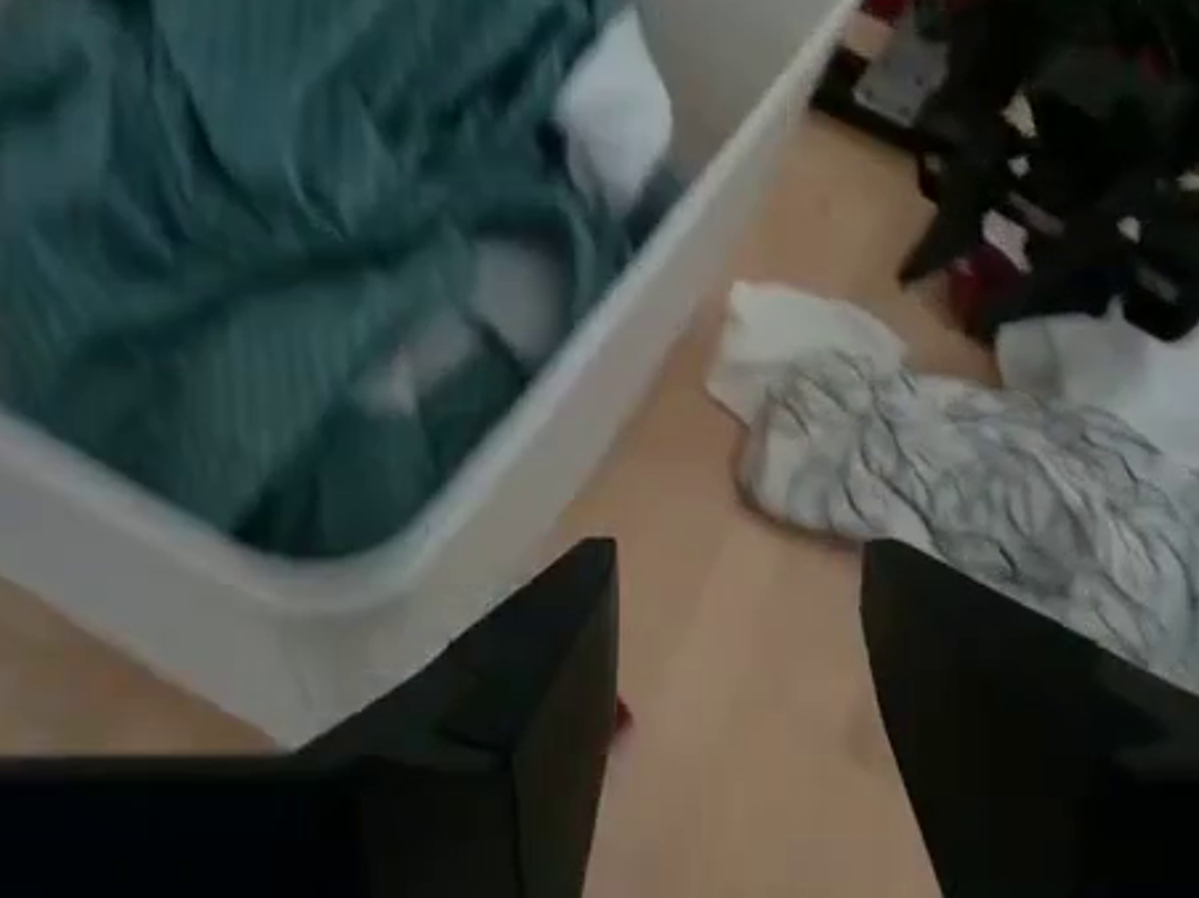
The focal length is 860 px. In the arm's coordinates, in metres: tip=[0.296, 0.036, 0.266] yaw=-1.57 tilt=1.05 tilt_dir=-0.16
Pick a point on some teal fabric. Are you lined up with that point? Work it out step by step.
Teal fabric: at (261, 110)
Going straight down, the gripper lands: below the picture
Error right in the picture ≈ -0.125 m
Error up in the picture ≈ 0.210 m
Picture right, in the arm's axes = (cos(yaw), sin(yaw)) = (cos(-1.57), sin(-1.57)) = (0.001, -1.000)
Picture up, in the arm's axes = (-sin(yaw), cos(yaw)) = (1.000, 0.001)
Move = error right · picture right + error up · picture up = -0.125 · (0.001, -1.000) + 0.210 · (1.000, 0.001) = (0.210, 0.125) m
New position = tip + move = (0.296, 0.036) + (0.210, 0.125) = (0.506, 0.161) m
Distance to move = √(0.210² + 0.125²) = 0.244 m
Lined up (within 0.02 m)? 0.244 ≥ 0.02, so no
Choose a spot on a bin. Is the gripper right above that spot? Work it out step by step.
Bin: at (740, 49)
Going straight down, the gripper lands: below the picture
Error right in the picture ≈ 0.057 m
Error up in the picture ≈ 0.364 m
Picture right, in the arm's axes = (cos(yaw), sin(yaw)) = (cos(-1.57), sin(-1.57)) = (0.001, -1.000)
Picture up, in the arm's axes = (-sin(yaw), cos(yaw)) = (1.000, 0.001)
Move = error right · picture right + error up · picture up = 0.057 · (0.001, -1.000) + 0.364 · (1.000, 0.001) = (0.364, -0.057) m
New position = tip + move = (0.296, 0.036) + (0.364, -0.057) = (0.660, -0.021) m
Distance to move = √(0.364² + (-0.057)²) = 0.368 m
Lined up (within 0.02 m)? 0.368 ≥ 0.02, so no
